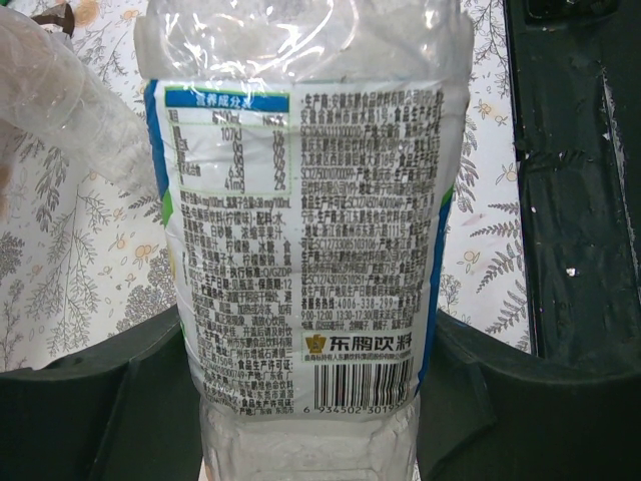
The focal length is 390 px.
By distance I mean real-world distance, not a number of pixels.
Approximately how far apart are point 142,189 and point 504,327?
331 millimetres

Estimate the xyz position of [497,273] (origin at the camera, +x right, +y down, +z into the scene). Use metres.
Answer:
(0.136, 0.021, 0.288)

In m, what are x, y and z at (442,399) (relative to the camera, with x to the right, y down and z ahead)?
(0.030, 0.036, 0.090)

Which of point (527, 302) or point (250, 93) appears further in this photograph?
point (527, 302)

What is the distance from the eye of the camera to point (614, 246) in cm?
27.8

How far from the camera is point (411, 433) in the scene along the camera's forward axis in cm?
9.4

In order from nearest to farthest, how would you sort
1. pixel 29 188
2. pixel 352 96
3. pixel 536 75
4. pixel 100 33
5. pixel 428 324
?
pixel 352 96 → pixel 428 324 → pixel 536 75 → pixel 29 188 → pixel 100 33

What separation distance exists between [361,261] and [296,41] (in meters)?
0.038

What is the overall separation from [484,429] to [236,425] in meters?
0.052

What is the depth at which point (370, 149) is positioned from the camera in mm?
64

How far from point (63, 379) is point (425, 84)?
0.069 metres

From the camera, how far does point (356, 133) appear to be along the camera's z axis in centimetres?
6.3

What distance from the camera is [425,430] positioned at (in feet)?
0.327

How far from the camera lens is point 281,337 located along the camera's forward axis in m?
0.077

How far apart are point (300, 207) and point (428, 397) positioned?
6.2 cm

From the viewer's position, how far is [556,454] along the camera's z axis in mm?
53

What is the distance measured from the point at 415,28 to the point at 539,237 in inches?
10.97

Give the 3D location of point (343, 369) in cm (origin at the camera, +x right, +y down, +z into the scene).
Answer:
(0.6, 2.6, 8.0)

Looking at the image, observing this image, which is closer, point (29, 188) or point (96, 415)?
point (96, 415)

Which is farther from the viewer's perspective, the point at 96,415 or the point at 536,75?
the point at 536,75

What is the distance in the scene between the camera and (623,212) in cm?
28.2

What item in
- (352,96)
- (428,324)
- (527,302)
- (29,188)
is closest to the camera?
(352,96)

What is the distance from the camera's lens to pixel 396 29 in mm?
61
